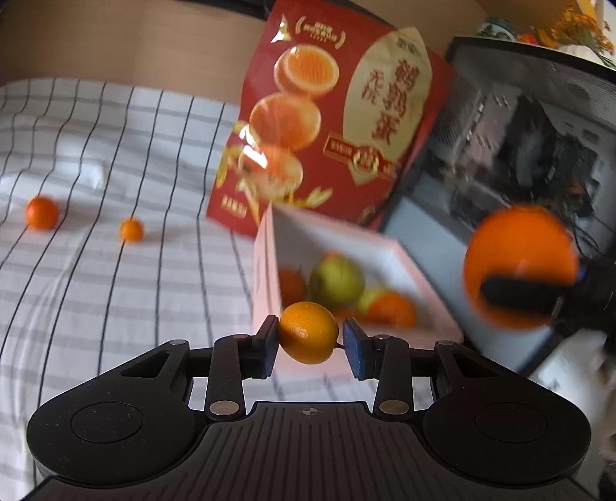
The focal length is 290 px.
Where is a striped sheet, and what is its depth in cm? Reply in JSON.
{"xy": [116, 289], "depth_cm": 22.3}
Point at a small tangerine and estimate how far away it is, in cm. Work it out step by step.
Location: (308, 333)
Edges: (298, 361), (317, 303)
Size in the image = √((317 − 298)² + (361 − 303)²) = 61 px
Actual size ≈ 2.9 cm
Depth = focal length × actual size / size in the image = 290 × 2.9 / 61 = 13.8 cm
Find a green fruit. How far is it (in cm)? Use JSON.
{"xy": [337, 283], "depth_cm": 29.3}
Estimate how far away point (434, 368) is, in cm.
8.3
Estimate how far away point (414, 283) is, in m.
0.352
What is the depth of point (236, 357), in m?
0.084
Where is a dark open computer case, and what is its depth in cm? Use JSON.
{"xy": [520, 135], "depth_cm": 26.9}
